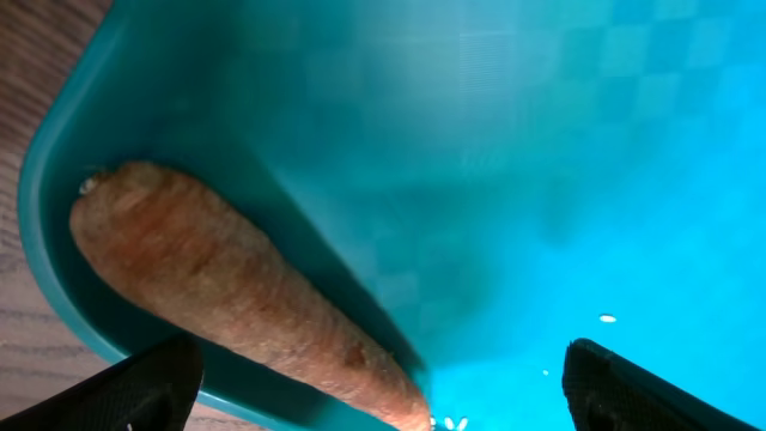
### Lateral shift needed to align the end effector with the teal tray at pixel 487,156? A rough figure will do. Answer in a sentence.
To line the gripper up with the teal tray at pixel 487,156, it needs to move 1 inch right.

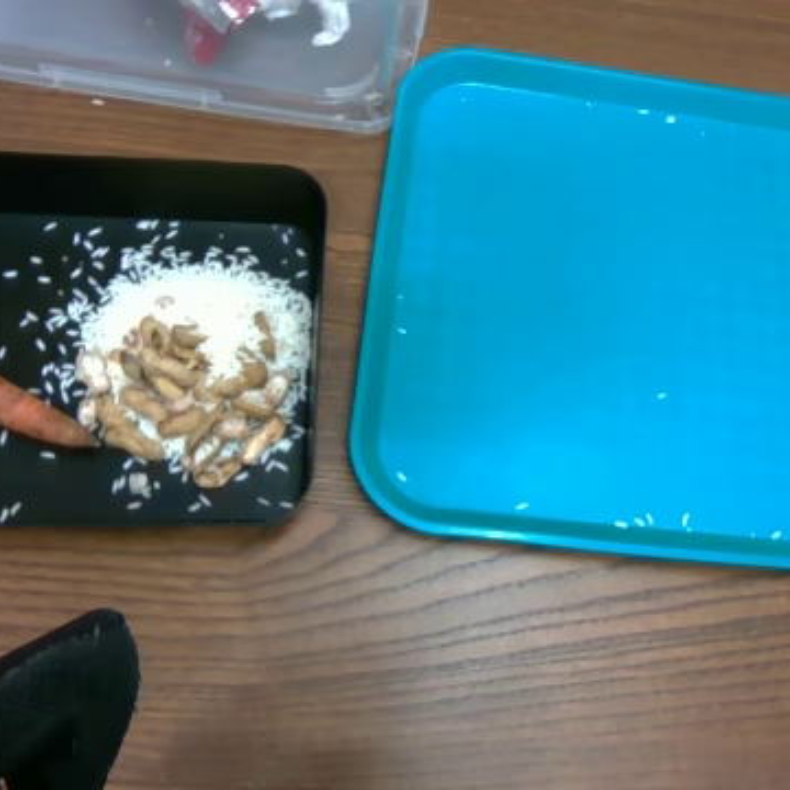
### Lateral shift needed to align the end effector with the teal tray at pixel 718,358? A rough figure will do. Answer in a sentence.
To line the gripper up with the teal tray at pixel 718,358, it needs to move 5 inches right.

